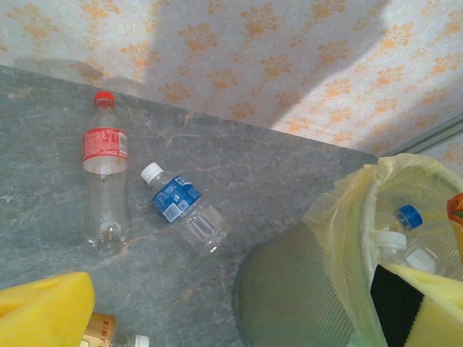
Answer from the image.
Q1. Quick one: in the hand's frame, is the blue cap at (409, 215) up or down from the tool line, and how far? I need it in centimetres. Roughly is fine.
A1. down: 14 centimetres

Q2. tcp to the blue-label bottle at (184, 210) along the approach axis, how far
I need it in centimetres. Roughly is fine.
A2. 28 centimetres

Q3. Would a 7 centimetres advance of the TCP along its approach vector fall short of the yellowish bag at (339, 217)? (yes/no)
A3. yes

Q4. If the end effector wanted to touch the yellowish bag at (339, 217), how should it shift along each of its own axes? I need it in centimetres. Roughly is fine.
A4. right: 10 centimetres, down: 8 centimetres and forward: 15 centimetres

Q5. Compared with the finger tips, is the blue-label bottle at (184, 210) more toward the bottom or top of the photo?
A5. top

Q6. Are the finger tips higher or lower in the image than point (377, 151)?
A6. lower

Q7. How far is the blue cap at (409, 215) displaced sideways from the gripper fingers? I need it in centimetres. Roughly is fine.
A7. right: 23 centimetres

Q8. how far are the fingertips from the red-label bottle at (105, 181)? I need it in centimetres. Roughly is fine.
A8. 35 centimetres

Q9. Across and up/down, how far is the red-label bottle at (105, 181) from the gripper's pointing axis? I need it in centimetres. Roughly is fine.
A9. left: 18 centimetres and down: 11 centimetres

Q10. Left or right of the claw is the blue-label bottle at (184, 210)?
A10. left

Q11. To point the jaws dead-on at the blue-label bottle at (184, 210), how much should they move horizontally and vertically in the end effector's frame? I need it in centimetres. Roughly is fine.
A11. left: 7 centimetres and down: 15 centimetres

